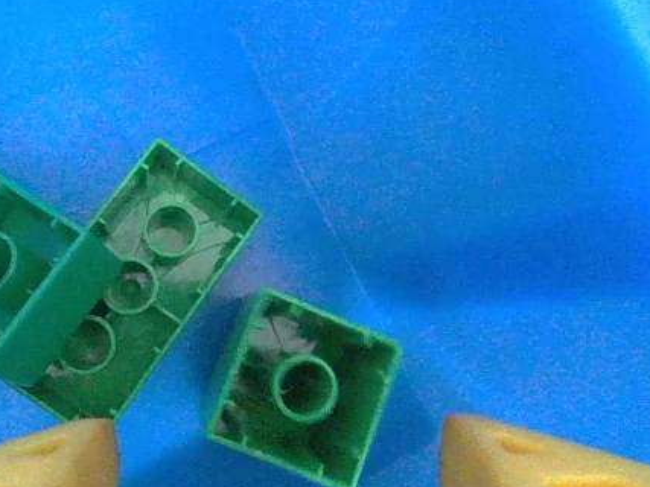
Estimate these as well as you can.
If I put my fingers on the left side of the green brick located at column 174, row 224, from the camera's view, are they between the green brick located at column 174, row 224 and the green lego located at column 2, row 277?
Yes

Would a gripper entering from the right border of the photo reach the green lego located at column 2, row 277 sooner than one entering from the left border?
No

Taking x to grow rightward, would the offset dx = x_object - x_centre for the green brick located at column 174, row 224 be positive or negative?
Negative

